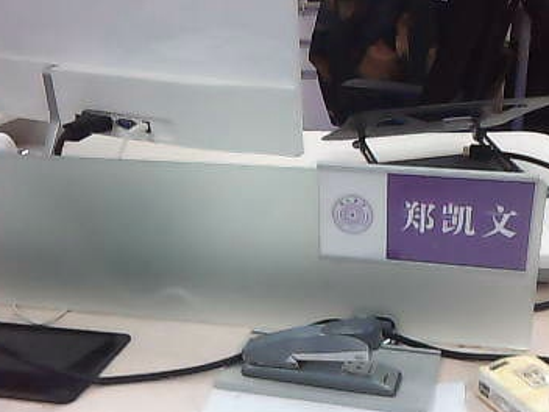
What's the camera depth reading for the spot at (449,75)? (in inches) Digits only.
62.7

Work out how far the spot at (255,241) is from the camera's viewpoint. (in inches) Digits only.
25.7

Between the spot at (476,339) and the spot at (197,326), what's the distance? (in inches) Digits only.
10.5

